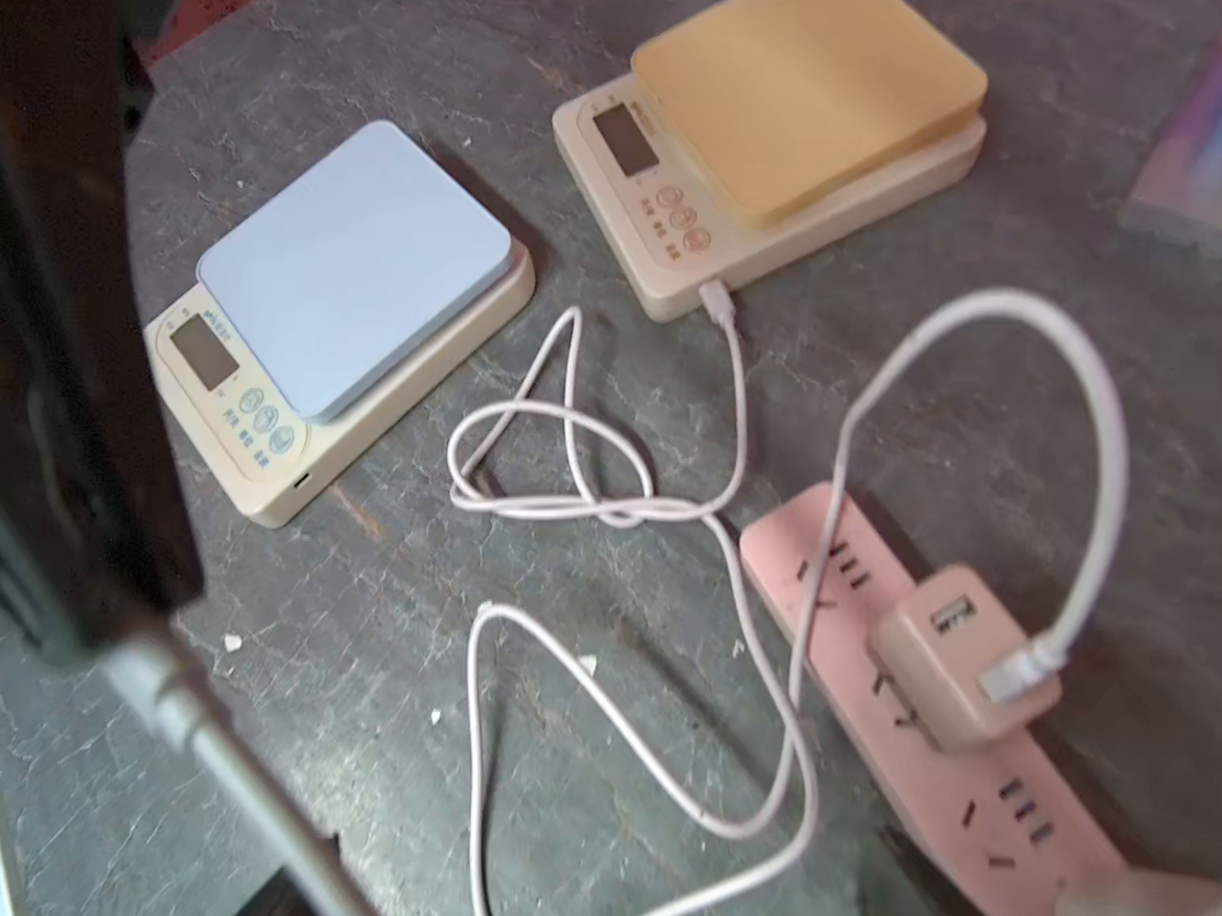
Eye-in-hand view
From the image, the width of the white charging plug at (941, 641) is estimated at 38 millimetres.
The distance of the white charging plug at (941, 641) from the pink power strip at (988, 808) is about 61 millimetres.
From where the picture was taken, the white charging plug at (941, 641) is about 182 millimetres away.
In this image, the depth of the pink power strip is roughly 203 millimetres.
